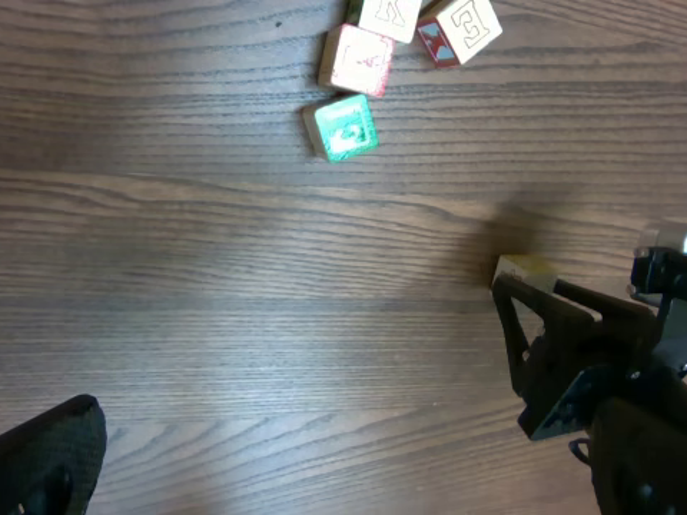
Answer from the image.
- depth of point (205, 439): 317 millimeters
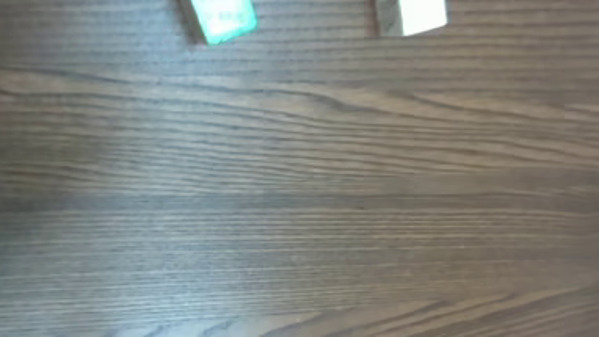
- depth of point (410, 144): 369 millimeters
